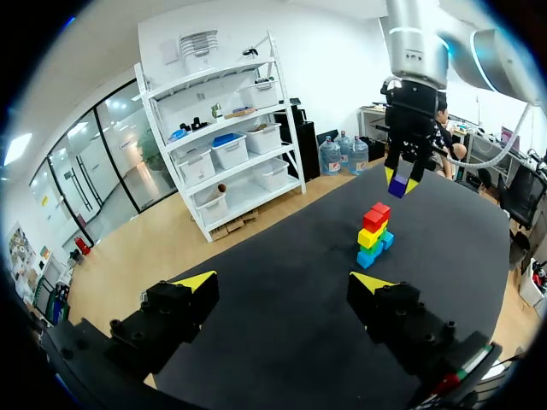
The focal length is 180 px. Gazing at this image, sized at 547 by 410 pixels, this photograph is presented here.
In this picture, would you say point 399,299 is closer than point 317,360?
Yes

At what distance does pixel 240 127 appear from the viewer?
67.11 inches

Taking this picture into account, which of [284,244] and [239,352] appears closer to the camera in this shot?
[239,352]

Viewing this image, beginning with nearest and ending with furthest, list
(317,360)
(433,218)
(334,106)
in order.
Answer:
(317,360), (433,218), (334,106)

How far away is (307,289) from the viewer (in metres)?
0.35

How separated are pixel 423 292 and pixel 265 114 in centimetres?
201.4

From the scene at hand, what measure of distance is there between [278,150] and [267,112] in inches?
14.41

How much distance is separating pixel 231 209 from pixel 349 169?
1.44 m

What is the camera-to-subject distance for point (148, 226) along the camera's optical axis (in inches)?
79.98

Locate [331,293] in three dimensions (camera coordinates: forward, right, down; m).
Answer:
(0.327, 0.100, 0.172)

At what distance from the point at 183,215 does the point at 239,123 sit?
133.1 cm

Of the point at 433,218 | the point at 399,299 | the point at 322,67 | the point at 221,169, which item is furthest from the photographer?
the point at 322,67

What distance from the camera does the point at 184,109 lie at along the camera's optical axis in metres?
1.35

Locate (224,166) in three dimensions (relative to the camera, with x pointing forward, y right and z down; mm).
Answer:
(1413, -475, -346)

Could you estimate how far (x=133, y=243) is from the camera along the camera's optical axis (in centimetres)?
179.3

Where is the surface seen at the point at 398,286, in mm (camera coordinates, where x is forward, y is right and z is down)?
(76, 63, 42)

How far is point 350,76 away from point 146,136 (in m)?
3.15

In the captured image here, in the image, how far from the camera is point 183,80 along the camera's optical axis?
3.047 feet

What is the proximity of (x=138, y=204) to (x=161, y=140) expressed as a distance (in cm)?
212.4

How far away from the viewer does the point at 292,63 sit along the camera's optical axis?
1.59 meters

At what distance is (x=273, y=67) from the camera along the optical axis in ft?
4.67

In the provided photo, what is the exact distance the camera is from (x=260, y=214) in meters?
1.79

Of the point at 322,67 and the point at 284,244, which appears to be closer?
the point at 284,244
